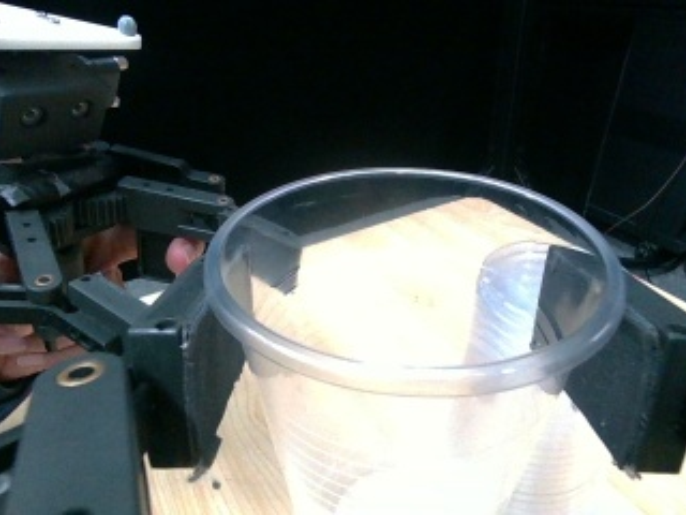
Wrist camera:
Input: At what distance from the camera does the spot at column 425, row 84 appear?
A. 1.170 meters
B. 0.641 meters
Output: A
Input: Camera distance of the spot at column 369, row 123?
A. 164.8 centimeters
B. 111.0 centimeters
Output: B
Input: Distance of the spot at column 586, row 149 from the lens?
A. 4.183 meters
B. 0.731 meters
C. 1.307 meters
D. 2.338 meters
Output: C
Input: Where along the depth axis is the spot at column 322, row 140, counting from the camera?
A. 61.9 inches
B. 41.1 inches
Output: B
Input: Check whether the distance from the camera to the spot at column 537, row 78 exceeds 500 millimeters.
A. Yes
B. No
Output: A
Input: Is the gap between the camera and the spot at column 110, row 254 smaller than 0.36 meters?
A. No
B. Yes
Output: B
